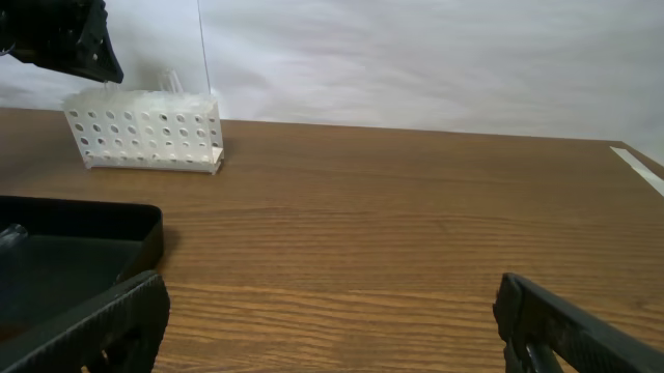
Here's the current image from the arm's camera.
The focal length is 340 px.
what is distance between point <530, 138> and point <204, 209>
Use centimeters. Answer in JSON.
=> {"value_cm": 57.8}
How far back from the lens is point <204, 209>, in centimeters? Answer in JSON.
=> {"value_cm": 39.9}
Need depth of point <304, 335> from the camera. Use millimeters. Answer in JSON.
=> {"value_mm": 271}
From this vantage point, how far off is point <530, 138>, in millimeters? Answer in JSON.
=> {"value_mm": 625}
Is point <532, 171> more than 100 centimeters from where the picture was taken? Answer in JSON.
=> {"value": false}
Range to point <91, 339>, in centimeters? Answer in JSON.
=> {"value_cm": 7.0}
